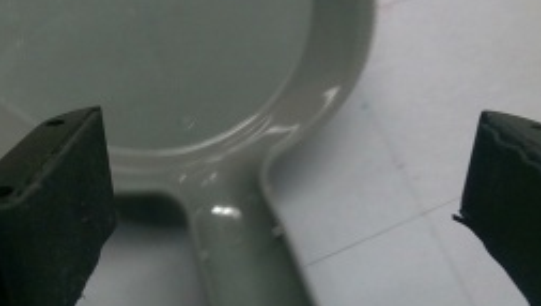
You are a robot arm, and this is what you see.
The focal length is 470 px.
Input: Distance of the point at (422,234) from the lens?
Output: 17.9 centimeters
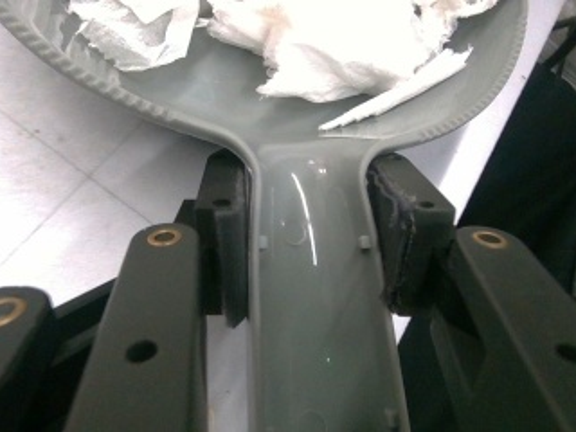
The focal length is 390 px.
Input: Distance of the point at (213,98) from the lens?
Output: 12.3 centimeters
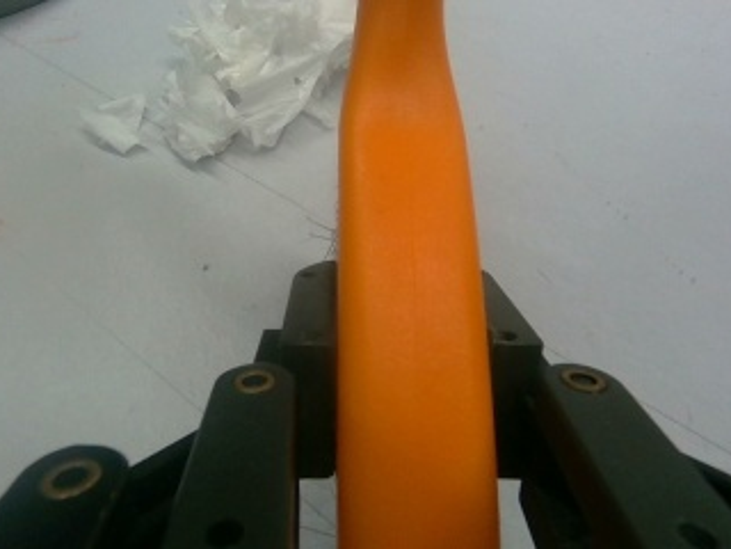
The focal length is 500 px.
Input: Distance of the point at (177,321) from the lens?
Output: 19.7 centimeters
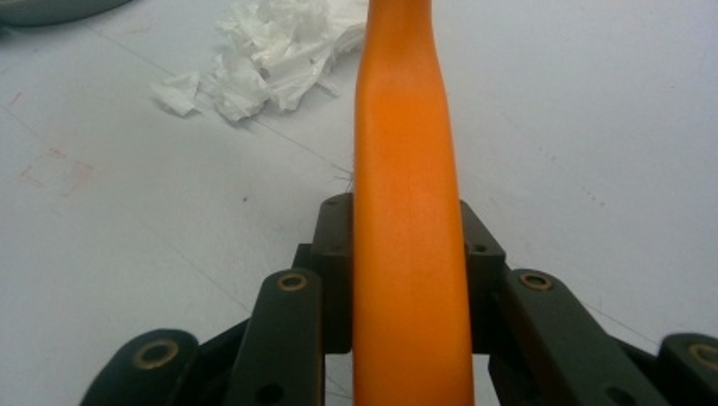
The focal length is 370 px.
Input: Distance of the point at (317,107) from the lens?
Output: 24.3 centimeters
